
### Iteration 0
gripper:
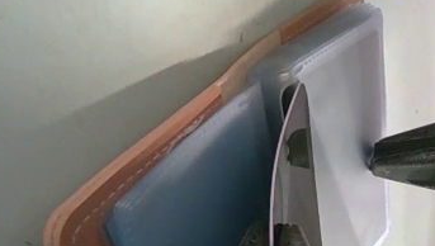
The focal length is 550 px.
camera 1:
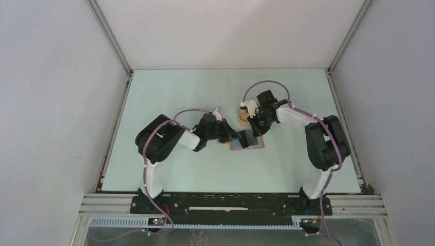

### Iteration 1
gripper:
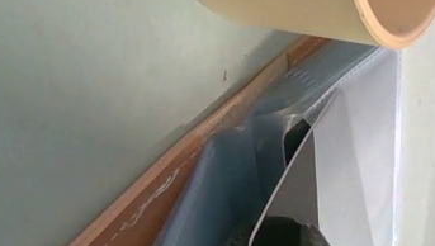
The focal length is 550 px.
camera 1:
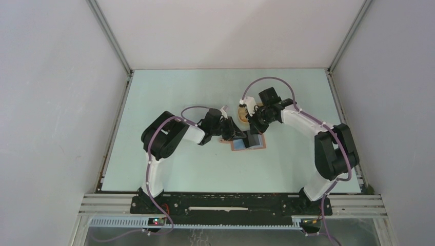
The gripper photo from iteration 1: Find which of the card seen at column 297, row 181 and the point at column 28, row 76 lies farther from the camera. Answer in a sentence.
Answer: Of the card seen at column 297, row 181 and the point at column 28, row 76, the camera is farther from the card seen at column 297, row 181.
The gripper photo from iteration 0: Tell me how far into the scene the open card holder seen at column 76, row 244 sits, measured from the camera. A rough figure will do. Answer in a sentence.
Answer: The distance from the camera to the open card holder seen at column 76, row 244 is 4 inches.
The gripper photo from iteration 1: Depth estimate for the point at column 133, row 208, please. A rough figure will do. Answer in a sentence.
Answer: From the lens, the point at column 133, row 208 is about 4 inches away.
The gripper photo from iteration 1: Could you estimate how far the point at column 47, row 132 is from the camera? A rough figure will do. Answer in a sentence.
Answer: The point at column 47, row 132 is at a depth of 4 inches.
